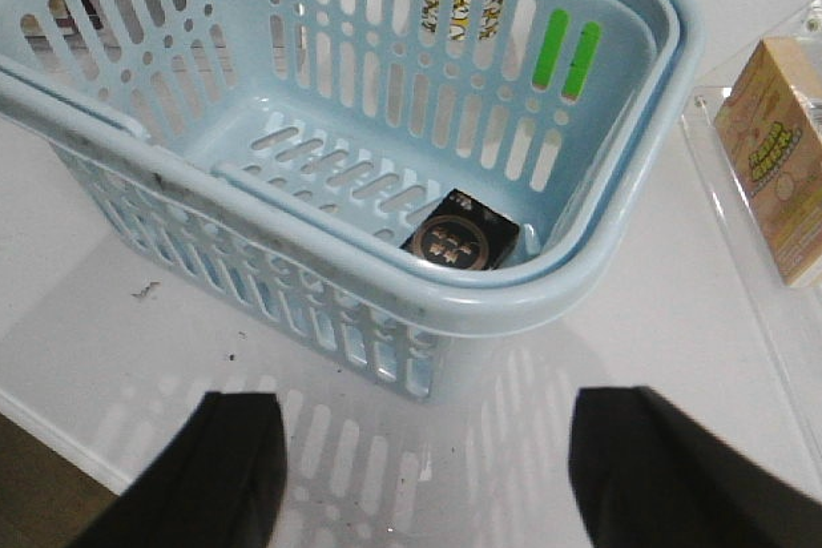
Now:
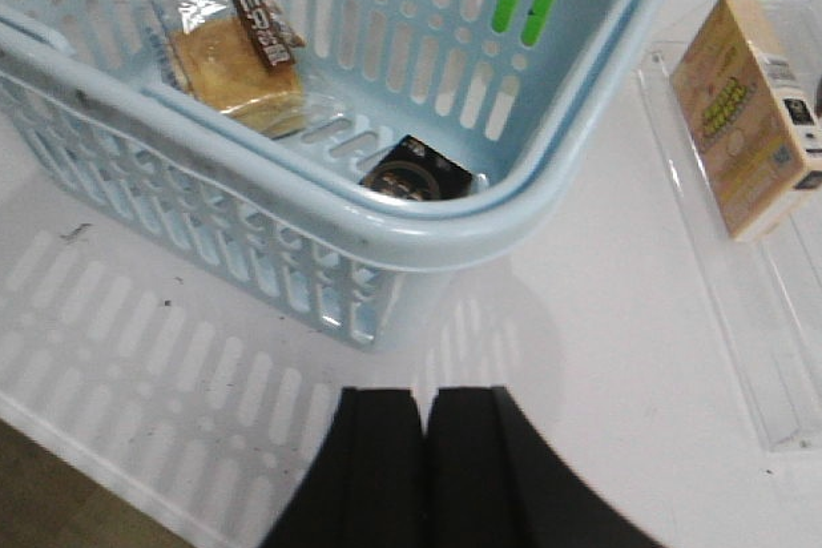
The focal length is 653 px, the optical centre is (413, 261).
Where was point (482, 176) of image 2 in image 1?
[528, 227]
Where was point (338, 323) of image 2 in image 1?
[394, 377]
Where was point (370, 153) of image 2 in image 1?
[418, 206]
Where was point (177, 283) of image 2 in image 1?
[240, 338]
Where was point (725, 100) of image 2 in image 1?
[771, 144]
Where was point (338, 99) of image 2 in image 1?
[386, 155]
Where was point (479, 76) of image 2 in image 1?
[522, 131]
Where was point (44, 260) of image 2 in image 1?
[116, 319]
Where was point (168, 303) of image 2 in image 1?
[232, 358]
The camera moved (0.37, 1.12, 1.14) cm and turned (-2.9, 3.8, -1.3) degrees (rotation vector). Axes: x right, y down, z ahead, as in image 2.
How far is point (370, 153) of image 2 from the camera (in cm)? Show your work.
Match in image 1: (418, 206)
Lens distortion: small
Corrected for the turn = (418, 206) rotated by (2.9, -3.8, 1.3) degrees = (376, 172)
Parallax in y = 172 − 153 = 19 px
Pixels from centre = 172 − 261 = -89 px
Depth = (focal length × move down − pixels from centre × move ahead) ÷ parallax = (653 × 1.12 − (-89) × 1.14) ÷ 19 = (731.36 − (-101.46)) ÷ 19 = 832.82 ÷ 19 = 43.8 cm
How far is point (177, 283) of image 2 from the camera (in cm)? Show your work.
Match in image 1: (240, 338)
Lens distortion: small
Corrected for the turn = (240, 338) rotated by (2.9, -3.8, 1.3) degrees = (192, 301)
Parallax in y = 301 − 283 = 18 px
Pixels from centre = 301 − 261 = 40 px
Depth = (focal length × move down − pixels from centre × move ahead) ÷ parallax = (653 × 1.12 − 40 × 1.14) ÷ 18 = (731.36 − 45.6) ÷ 18 = 685.76 ÷ 18 = 38.1 cm
